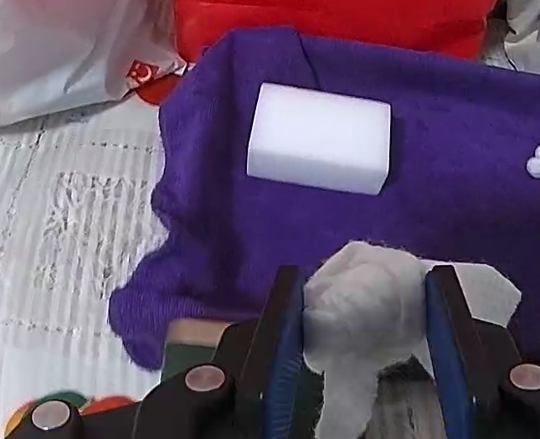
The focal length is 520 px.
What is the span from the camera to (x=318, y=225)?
0.296 m

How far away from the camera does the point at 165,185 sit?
267mm

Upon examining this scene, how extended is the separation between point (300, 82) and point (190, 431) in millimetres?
287

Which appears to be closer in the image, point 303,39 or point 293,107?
point 293,107

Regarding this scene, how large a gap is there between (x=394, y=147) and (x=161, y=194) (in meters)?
0.159

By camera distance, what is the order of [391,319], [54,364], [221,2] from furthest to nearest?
[221,2] → [54,364] → [391,319]

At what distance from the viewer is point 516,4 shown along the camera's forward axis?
350 mm

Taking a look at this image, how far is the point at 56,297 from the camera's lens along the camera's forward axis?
265 mm

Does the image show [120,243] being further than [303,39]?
No

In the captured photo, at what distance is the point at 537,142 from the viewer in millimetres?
339

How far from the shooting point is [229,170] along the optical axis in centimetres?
29.8

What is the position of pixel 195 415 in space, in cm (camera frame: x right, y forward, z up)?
(-1.3, 7.7, -3.1)

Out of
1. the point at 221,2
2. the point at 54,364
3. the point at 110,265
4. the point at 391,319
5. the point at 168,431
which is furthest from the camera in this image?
the point at 221,2

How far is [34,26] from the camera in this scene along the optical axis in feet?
0.809

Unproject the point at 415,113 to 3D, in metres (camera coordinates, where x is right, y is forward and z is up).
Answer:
(0.102, 0.346, 0.074)

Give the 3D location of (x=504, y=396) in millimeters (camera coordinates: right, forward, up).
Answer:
(36, 73, -30)

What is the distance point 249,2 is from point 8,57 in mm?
160

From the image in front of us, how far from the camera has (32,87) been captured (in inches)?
11.21

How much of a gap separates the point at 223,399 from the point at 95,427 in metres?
0.023

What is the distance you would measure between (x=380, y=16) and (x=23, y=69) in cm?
23.3

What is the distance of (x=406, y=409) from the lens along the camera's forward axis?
24.4cm

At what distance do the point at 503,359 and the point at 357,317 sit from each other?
3.6 centimetres

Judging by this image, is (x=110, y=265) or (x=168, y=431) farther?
(x=110, y=265)
